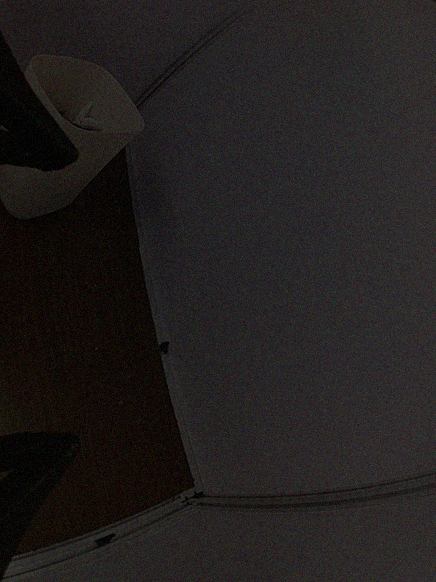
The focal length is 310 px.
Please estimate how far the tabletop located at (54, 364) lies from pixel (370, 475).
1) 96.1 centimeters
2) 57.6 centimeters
2
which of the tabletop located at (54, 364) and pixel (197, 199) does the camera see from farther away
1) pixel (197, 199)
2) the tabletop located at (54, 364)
1
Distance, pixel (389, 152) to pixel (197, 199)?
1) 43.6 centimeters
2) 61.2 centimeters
1
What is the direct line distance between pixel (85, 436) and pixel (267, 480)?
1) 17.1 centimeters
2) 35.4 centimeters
2
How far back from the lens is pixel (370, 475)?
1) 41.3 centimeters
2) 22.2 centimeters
1
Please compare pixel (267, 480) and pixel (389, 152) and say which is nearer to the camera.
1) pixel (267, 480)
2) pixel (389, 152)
2
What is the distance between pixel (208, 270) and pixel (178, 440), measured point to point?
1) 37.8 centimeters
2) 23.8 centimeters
1
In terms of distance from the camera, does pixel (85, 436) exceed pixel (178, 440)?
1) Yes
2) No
2
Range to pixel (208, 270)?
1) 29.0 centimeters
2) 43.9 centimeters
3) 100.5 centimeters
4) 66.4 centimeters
4
